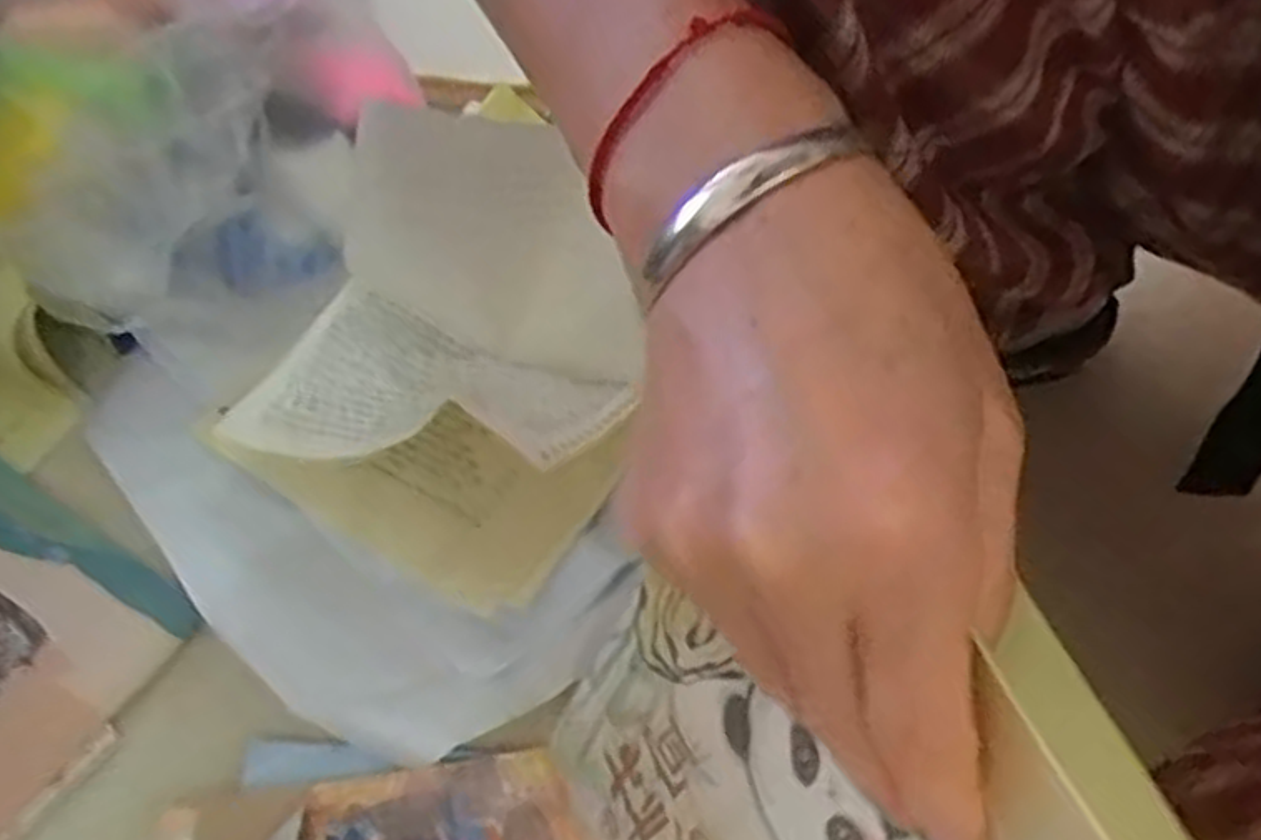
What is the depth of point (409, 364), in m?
0.43
